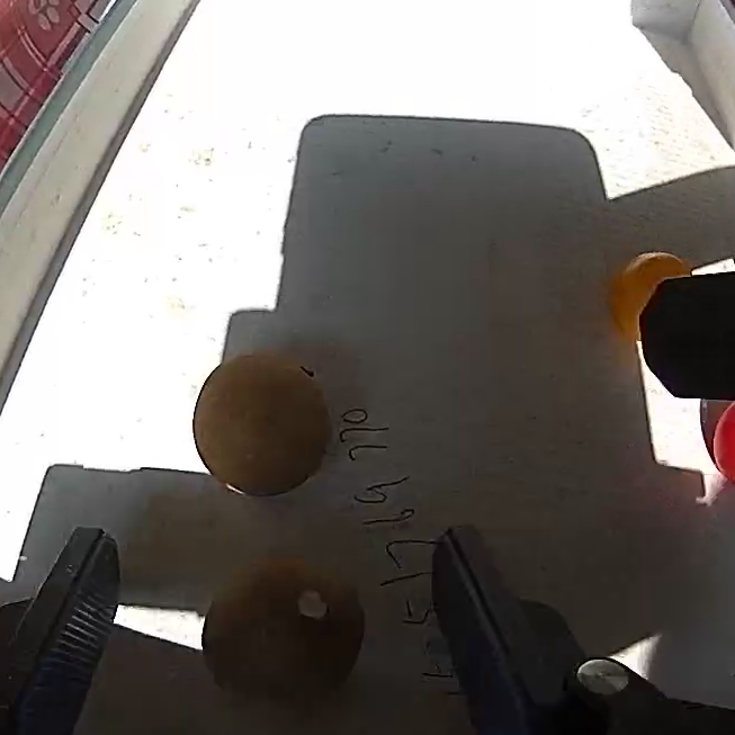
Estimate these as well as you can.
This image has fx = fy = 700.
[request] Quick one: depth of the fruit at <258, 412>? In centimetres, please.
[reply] approx. 12.3 centimetres
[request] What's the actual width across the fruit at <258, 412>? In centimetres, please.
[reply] approx. 2.5 centimetres
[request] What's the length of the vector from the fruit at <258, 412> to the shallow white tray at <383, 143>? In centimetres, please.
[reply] approx. 10.3 centimetres
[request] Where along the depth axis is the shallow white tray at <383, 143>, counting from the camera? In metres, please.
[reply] approx. 0.190 metres
